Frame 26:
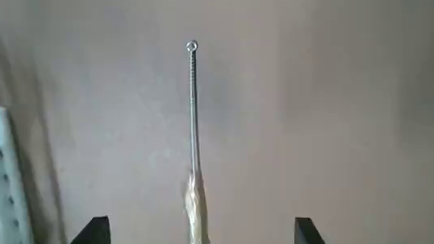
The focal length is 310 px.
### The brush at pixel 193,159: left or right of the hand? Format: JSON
{"answer": "left"}

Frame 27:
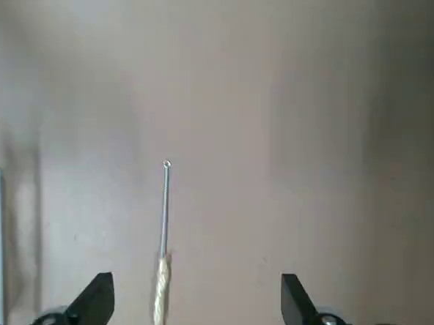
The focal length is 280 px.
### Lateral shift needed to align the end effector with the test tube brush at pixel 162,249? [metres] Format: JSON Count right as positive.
{"right_m": -0.052}

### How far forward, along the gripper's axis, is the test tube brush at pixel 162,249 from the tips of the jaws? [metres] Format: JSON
{"answer_m": 0.162}

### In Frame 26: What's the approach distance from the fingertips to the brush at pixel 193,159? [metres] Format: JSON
{"answer_m": 0.097}

